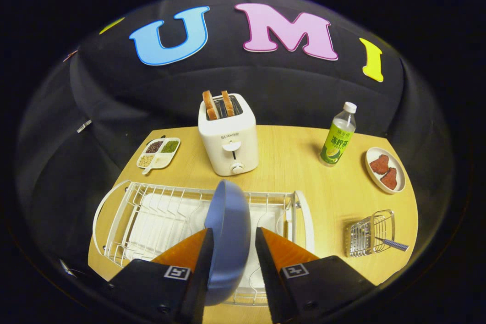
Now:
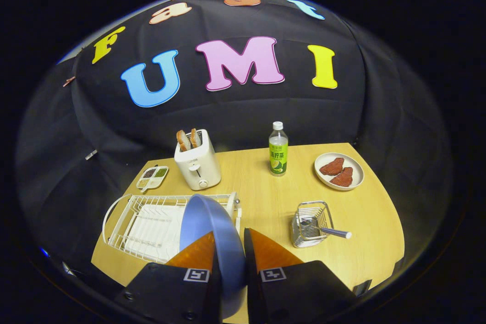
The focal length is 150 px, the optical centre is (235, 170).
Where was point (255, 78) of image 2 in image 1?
[306, 48]
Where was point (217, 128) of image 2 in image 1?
[250, 95]
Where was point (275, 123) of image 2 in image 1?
[348, 104]
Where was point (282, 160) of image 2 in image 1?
[342, 149]
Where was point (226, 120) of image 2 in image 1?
[264, 87]
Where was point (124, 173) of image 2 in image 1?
[122, 147]
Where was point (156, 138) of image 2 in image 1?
[166, 102]
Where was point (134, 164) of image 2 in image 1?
[136, 135]
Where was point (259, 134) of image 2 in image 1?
[300, 110]
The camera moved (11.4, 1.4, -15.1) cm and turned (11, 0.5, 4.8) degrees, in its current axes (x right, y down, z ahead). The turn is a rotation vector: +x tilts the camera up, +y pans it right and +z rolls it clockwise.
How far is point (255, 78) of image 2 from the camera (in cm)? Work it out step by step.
Same point in image 1: (306, 48)
Lens distortion: too large to triangulate
Depth by eye ≈ 51.6 cm
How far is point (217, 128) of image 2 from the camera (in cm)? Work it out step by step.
Same point in image 1: (250, 95)
Lens distortion: too large to triangulate
Depth by eye ≈ 68.4 cm
